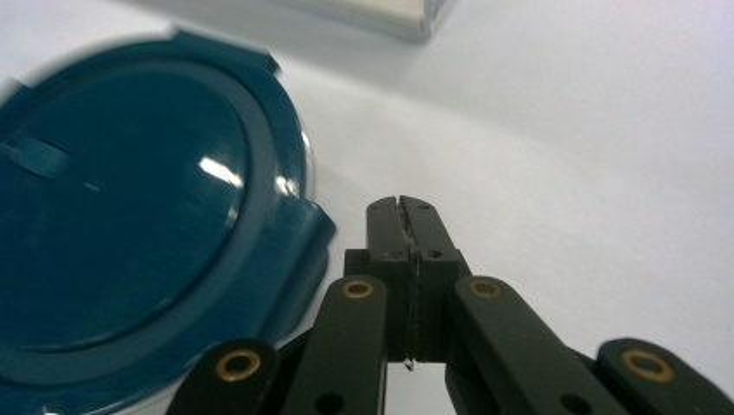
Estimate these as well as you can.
Query: Camera-to-point <492, 83> range? Reply in plain English.
Result: The camera sees point <492, 83> at a depth of 21.7 cm.
Query: What is the distance between the camera and point <267, 87>? Reply in plain English.
Result: The distance between the camera and point <267, 87> comes out to 14.1 cm.
Query: Need depth of point <180, 92> from the camera. Reply in plain English.
Result: The distance from the camera to point <180, 92> is 14.4 cm.
Query: Let me know the depth of point <312, 234>. Reply in plain English.
Result: The image puts point <312, 234> at a depth of 11.7 cm.
Query: Assess if point <234, 225> is at a larger distance from the camera than point <435, 175>. Reply YES or NO.
Result: NO
Query: Estimate the camera's range to point <416, 118>. Reply in plain English.
Result: Point <416, 118> sits 21.4 cm from the camera.
